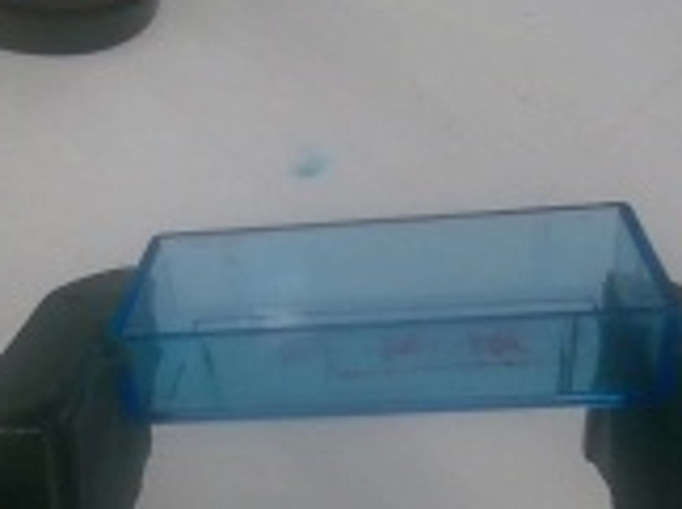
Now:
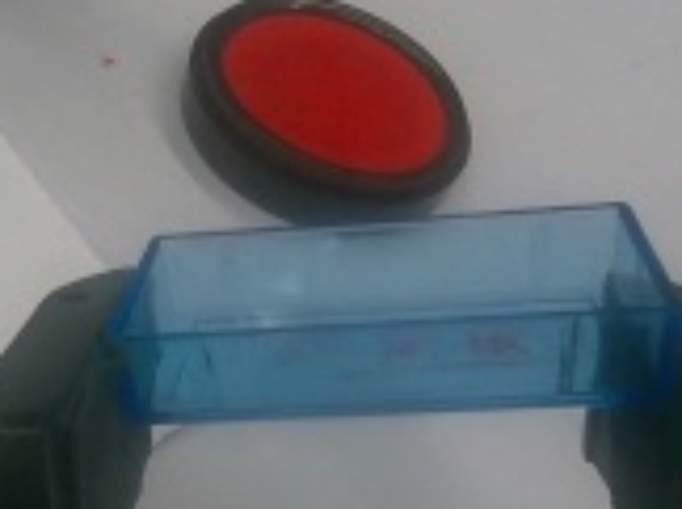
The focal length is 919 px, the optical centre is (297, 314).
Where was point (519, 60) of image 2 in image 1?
out of view
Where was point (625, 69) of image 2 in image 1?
out of view
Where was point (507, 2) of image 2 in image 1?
out of view
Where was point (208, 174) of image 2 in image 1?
out of view
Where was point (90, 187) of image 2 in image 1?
out of view
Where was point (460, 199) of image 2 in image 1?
[168, 23]
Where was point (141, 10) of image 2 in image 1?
out of view
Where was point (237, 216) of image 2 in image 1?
out of view
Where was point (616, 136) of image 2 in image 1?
out of view
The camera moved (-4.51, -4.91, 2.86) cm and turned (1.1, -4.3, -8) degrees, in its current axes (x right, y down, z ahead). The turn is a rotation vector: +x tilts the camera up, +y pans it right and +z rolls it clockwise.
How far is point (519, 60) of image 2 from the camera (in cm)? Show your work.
In image 1: out of view, so can't triangulate
Depth: about 26.8 cm
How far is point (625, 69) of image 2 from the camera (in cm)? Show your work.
In image 1: out of view, so can't triangulate
Depth: about 28.3 cm
